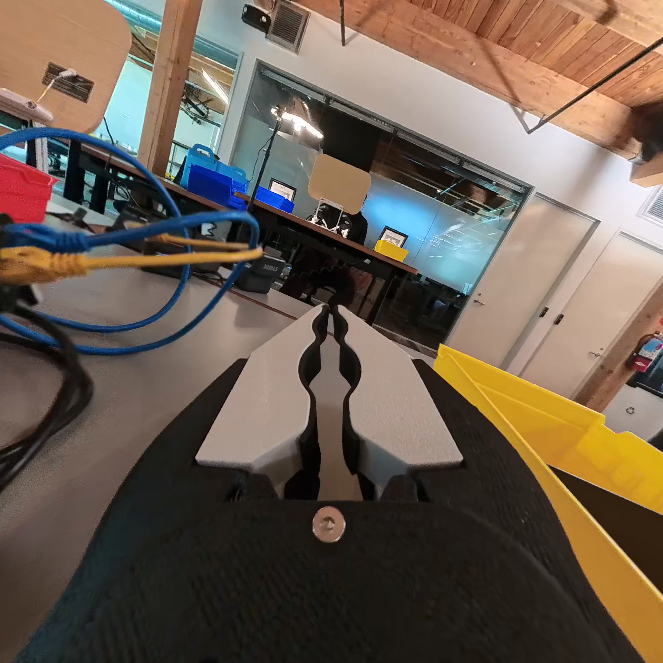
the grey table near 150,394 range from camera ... 0.2 m
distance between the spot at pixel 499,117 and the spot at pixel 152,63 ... 4.4 m
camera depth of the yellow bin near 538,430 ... 0.3 m
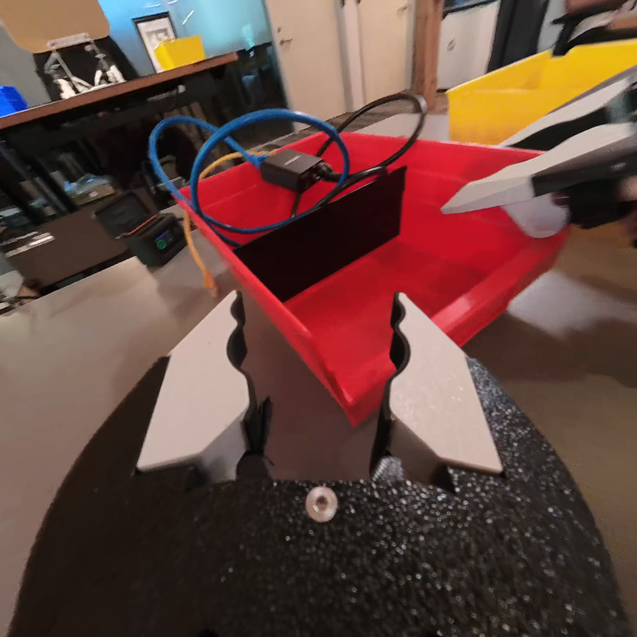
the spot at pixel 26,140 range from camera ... 1.1 m
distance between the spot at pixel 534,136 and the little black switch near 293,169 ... 0.2 m
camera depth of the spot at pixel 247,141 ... 3.5 m
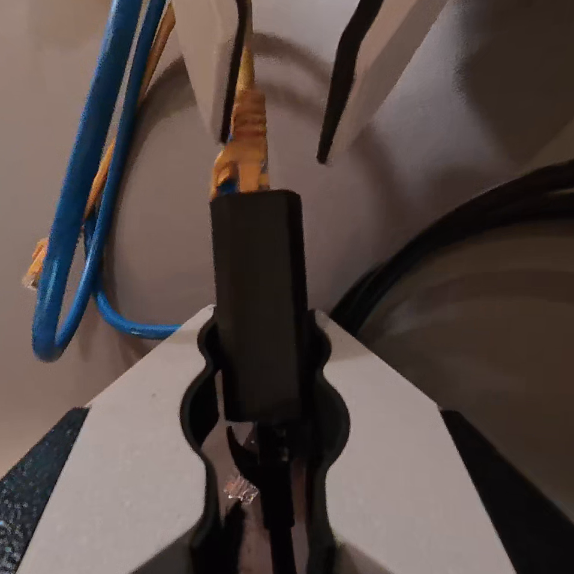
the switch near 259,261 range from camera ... 0.1 m
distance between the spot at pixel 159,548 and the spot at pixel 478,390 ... 0.1 m
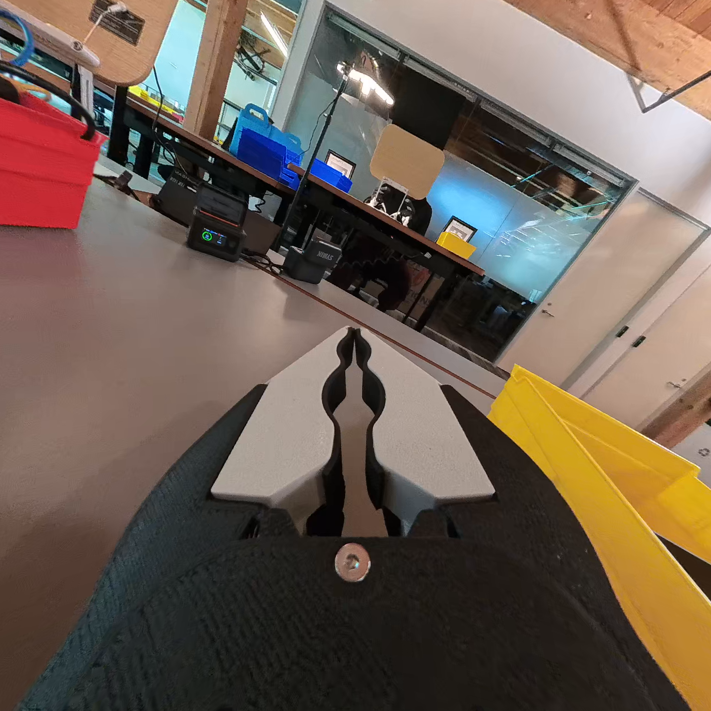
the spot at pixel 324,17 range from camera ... 3.1 m
